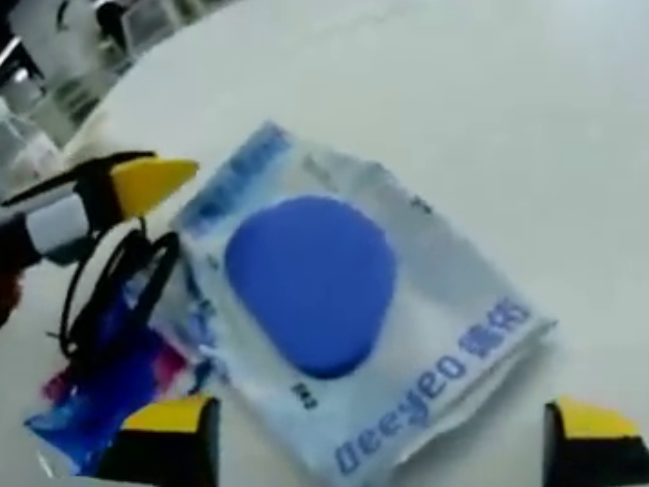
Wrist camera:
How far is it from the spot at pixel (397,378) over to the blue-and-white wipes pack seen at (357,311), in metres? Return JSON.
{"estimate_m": 0.035}

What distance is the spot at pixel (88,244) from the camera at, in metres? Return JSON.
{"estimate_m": 0.200}

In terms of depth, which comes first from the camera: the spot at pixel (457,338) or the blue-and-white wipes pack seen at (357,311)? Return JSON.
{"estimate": "spot at pixel (457,338)"}

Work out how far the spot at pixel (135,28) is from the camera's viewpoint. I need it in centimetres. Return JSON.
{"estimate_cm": 226.6}

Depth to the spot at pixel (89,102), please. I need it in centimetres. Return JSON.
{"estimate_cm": 305.5}

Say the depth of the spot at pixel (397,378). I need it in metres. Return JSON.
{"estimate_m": 0.135}

